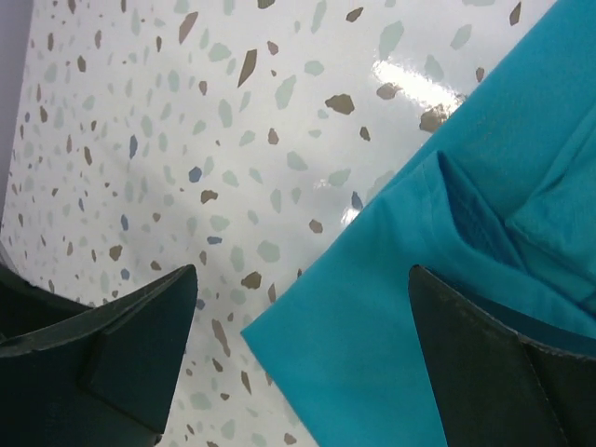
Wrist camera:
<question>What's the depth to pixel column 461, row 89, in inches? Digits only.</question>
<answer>6.8</answer>
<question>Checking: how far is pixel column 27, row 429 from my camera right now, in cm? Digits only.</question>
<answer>6.2</answer>
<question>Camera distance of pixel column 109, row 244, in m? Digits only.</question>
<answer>0.368</answer>
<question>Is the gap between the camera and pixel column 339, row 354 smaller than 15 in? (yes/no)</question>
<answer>Yes</answer>
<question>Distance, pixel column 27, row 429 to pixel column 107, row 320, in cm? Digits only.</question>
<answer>2.8</answer>
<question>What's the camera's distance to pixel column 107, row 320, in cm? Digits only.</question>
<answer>8.7</answer>
